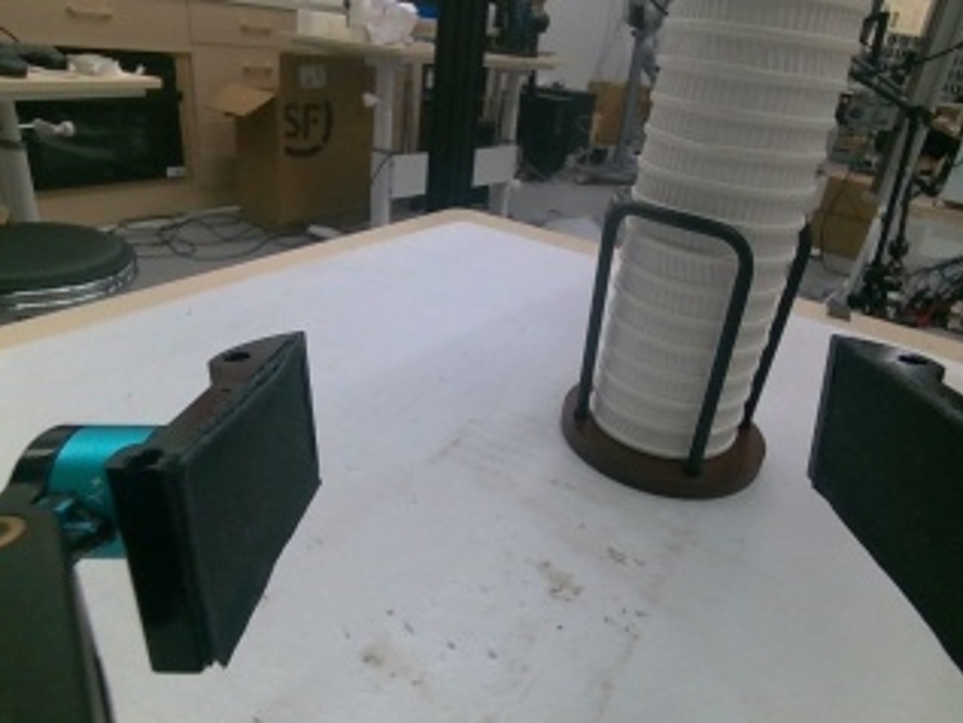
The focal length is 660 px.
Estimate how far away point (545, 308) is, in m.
0.51
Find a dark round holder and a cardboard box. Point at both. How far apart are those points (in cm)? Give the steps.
Dark round holder: at (700, 478), depth ≈ 31.0 cm
Cardboard box: at (305, 123), depth ≈ 243.8 cm
Gap across the image ≈ 126.0 cm
Depth gap = 243.8 - 31.0 = 212.8 cm
Total distance = √(gap across the image² + depth gap²) = √(126.0² + 212.8²) = 247.3 cm
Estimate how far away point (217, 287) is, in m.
0.47
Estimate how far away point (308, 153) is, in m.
2.49
